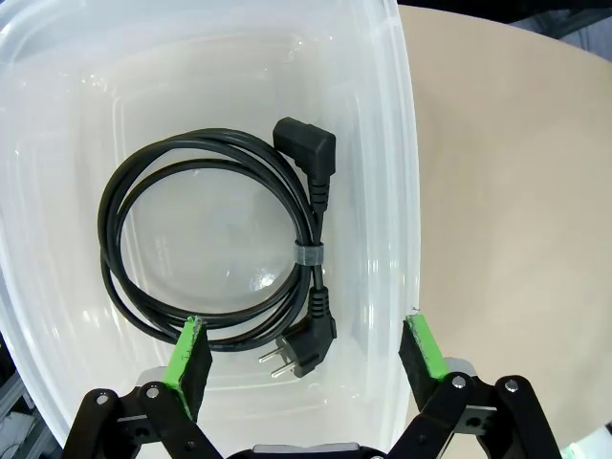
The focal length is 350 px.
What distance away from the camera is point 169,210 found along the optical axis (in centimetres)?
23.1

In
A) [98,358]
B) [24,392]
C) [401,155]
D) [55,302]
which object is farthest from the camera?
[24,392]

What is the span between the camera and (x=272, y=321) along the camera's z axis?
0.23m

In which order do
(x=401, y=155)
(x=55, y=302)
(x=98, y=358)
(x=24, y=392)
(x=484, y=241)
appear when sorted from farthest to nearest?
1. (x=24, y=392)
2. (x=484, y=241)
3. (x=98, y=358)
4. (x=55, y=302)
5. (x=401, y=155)

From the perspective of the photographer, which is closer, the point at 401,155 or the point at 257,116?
the point at 401,155

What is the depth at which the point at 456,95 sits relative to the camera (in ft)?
0.78

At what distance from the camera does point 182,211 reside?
233 mm

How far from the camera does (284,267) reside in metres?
0.25

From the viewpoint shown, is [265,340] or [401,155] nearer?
[401,155]

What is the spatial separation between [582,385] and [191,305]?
527 millimetres

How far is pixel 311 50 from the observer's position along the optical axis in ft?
0.70

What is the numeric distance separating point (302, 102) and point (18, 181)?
189 mm

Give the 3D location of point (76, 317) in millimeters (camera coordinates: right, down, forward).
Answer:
(-180, 65, 226)

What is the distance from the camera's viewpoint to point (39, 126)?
0.553ft

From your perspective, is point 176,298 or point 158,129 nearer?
point 158,129

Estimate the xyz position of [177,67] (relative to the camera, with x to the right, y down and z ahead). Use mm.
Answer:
(-86, -113, 203)

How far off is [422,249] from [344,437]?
208 mm

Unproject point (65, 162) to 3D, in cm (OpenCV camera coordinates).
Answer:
(-17.3, -5.3, 20.5)

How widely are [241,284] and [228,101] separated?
0.13 meters

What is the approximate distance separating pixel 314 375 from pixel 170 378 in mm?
206

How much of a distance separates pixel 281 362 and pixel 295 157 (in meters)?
0.17

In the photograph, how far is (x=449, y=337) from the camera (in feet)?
0.96

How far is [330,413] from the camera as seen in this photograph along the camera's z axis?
11.83 inches
